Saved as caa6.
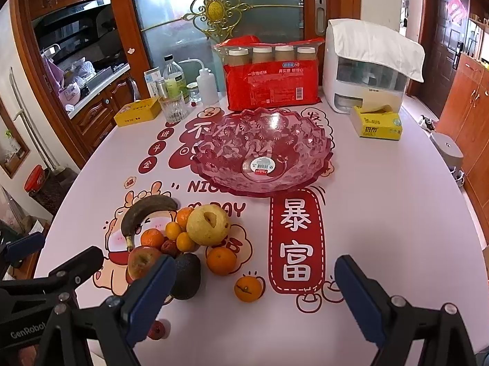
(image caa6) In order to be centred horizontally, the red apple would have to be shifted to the right.
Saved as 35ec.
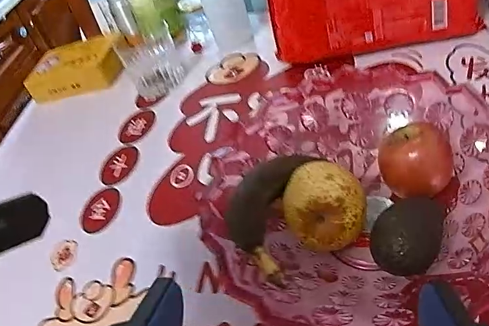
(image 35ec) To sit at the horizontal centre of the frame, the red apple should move left.
